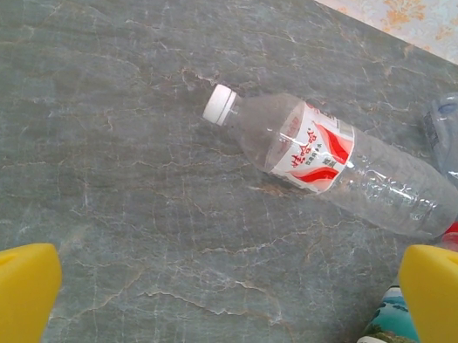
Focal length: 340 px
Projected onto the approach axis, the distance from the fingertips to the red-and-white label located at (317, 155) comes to 16.4 cm.
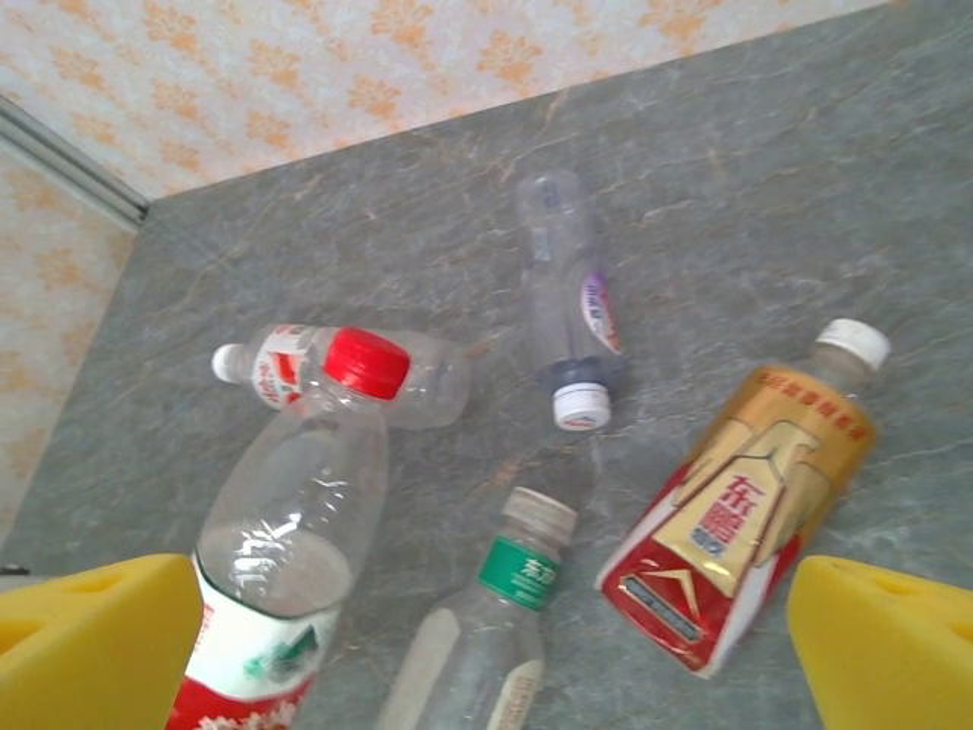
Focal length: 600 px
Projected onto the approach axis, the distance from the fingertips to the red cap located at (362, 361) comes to 13.9 cm.
